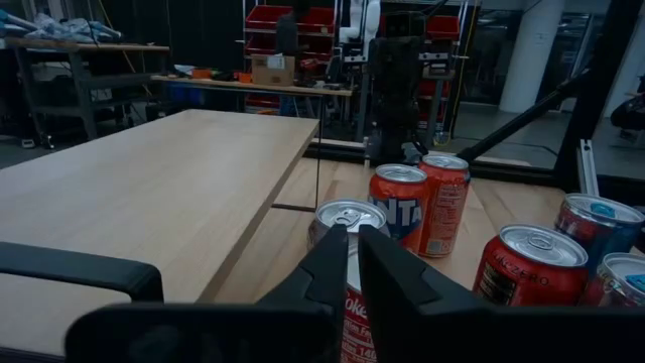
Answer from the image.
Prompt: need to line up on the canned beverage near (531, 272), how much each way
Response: You'd go 5 in to the right and 3 in down.

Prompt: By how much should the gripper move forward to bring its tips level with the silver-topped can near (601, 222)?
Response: 5 in or so.

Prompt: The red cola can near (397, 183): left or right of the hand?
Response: My answer: right.

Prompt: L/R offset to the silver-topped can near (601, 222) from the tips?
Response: 8 in to the right.

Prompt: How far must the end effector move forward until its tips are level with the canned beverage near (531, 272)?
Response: Estimated 3 in.

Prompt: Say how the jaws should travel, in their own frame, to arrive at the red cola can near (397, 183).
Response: The fingertips will meet the red cola can near (397, 183) after a gripper-frame move of 2 in to the right, 2 in down and 8 in forward.

